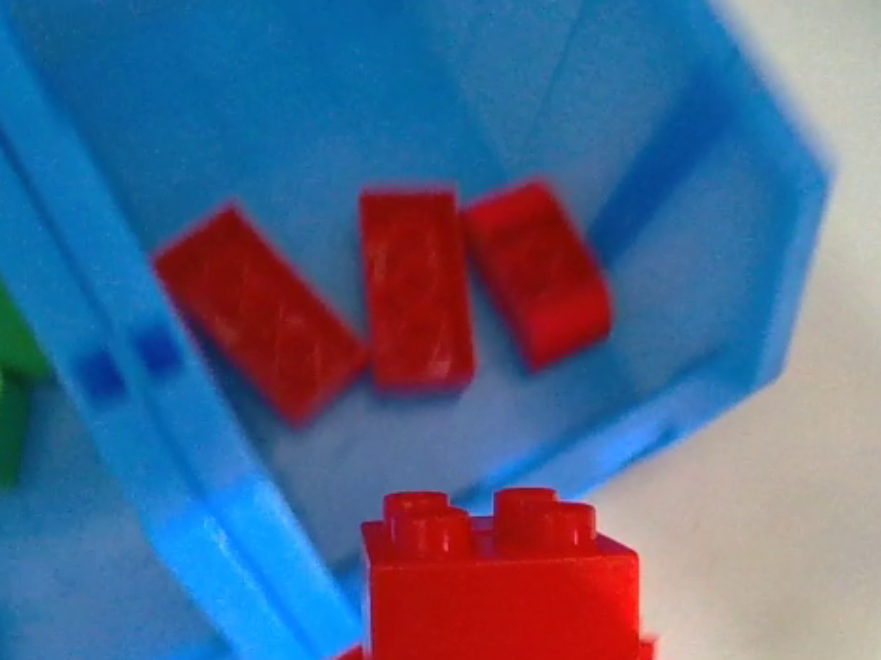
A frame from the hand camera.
Check the length of the small red lego located at (233, 284). Roughly is fine. 7 cm.
I'd like the distance from the camera to the long red lego located at (507, 647). Roughly is fine. 8 cm.
Please work out how wide the small red lego located at (233, 284) is. Roughly is fine. 3 cm.
Work out how far the small red lego located at (233, 284) is from the camera's viewpoint. Roughly is fine. 22 cm.
What is the true 3D distance from the long red lego located at (507, 647) to the small red lego located at (233, 284)? Roughly is fine. 18 cm.
